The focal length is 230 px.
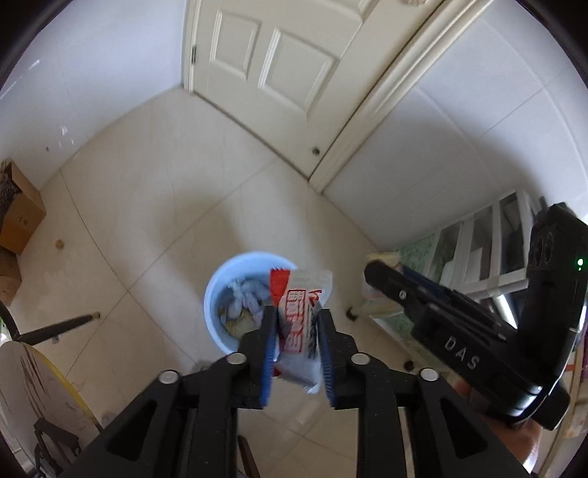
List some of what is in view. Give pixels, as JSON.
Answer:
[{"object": "tiled floor", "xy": [147, 191]}, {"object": "red-and-white wrapper", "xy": [299, 320]}, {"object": "light blue bin", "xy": [215, 293]}]

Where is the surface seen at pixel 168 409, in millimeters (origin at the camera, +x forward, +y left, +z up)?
(45, 36, -46)

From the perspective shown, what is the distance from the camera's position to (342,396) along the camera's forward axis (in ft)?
0.205

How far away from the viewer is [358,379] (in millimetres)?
67

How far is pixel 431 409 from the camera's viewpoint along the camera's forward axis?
4.5 centimetres

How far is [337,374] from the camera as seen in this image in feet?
0.231

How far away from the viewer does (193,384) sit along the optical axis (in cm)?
6.3

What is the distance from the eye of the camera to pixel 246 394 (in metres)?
0.061

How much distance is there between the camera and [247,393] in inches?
2.42

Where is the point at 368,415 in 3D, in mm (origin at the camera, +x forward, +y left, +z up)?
(48, -20, -46)

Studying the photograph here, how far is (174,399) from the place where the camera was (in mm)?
51
